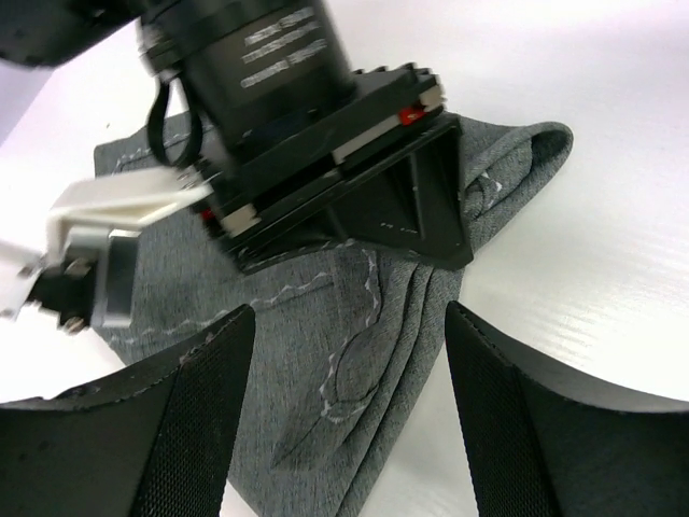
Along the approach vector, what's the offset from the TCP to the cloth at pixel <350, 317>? About 0.044 metres.
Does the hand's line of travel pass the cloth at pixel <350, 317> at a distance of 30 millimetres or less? No.
